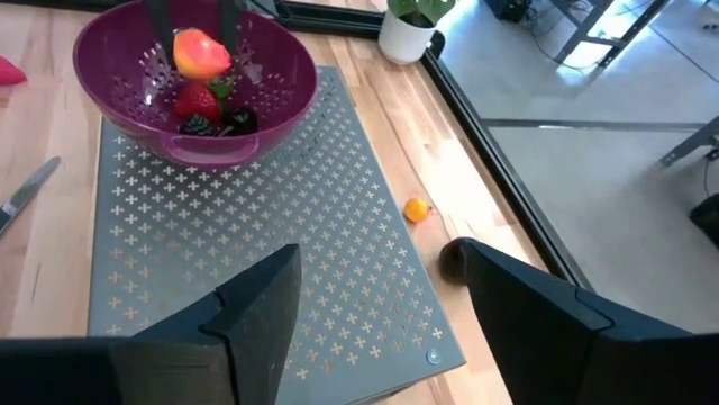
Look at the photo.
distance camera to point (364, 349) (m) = 0.23
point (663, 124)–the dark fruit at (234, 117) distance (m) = 3.67
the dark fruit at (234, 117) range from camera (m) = 0.28
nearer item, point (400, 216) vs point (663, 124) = point (400, 216)
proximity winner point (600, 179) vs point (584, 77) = point (600, 179)
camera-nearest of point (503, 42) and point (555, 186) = point (555, 186)
